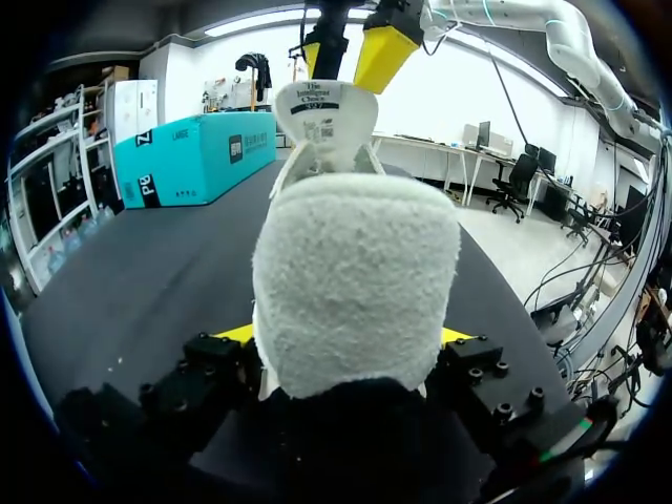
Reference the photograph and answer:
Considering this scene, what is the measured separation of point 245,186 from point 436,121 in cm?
323.7

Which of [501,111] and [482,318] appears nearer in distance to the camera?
[482,318]

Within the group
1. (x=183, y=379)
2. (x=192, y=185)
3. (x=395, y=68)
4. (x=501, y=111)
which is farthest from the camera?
(x=501, y=111)

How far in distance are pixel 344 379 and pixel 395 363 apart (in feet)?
0.054

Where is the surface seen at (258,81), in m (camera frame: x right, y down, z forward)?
(-0.982, -1.884, 1.896)

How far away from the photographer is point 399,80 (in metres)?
2.386

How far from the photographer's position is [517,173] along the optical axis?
2.156 m

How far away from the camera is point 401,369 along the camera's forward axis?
61 mm

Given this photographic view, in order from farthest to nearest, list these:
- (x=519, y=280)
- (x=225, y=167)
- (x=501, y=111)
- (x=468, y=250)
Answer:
1. (x=501, y=111)
2. (x=519, y=280)
3. (x=225, y=167)
4. (x=468, y=250)

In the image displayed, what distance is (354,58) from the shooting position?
216.4 centimetres

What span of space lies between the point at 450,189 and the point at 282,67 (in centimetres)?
311.6

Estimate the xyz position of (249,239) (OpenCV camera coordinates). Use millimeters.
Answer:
(-108, -5, 236)

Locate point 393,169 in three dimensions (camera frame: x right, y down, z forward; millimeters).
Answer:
(138, -211, 586)

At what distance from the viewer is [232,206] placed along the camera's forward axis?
1.050 feet

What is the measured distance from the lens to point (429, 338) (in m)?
0.062

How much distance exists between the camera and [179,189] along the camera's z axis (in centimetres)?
30.5

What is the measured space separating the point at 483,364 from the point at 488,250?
210.4 centimetres

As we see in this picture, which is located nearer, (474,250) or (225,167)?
(474,250)

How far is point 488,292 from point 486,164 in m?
3.850

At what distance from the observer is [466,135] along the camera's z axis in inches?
108.22

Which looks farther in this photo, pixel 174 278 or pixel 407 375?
pixel 174 278

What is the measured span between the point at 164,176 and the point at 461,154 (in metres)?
3.161

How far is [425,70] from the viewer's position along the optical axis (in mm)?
2276
